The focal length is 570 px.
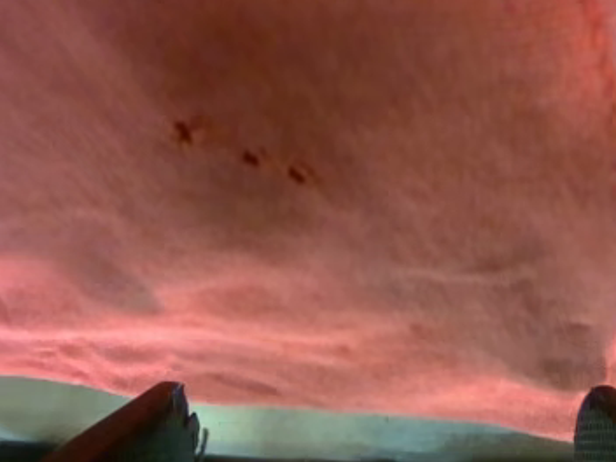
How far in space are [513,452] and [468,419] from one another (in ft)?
0.123

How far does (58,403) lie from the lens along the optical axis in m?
0.264

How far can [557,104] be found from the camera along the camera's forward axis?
0.168 feet

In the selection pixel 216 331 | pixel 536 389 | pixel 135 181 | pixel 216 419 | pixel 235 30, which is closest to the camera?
pixel 235 30

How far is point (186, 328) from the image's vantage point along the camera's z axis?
12.9 cm

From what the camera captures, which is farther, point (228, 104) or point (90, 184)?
point (90, 184)

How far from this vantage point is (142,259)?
10.8 cm

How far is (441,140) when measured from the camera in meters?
0.060

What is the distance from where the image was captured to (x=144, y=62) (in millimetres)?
64

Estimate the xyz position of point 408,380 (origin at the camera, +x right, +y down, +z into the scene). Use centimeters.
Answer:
(2.2, 3.2, 12.0)

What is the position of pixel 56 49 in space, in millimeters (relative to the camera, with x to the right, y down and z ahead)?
(-28, -20, 66)

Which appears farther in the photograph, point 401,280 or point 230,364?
point 230,364

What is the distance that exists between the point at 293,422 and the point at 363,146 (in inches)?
5.59

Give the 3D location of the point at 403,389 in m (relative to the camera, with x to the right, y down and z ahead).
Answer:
(0.021, 0.035, 0.125)

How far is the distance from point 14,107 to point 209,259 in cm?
3.7

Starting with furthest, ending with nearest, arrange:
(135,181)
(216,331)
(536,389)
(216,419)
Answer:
(216,419) > (216,331) > (536,389) > (135,181)

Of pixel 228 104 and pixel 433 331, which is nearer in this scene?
pixel 228 104

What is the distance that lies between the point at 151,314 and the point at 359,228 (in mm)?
67

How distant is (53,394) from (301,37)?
0.236m

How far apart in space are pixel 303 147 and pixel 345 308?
4.2 cm

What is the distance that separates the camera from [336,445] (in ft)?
0.653

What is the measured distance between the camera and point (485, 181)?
0.063 m

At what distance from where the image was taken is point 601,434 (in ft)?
0.273
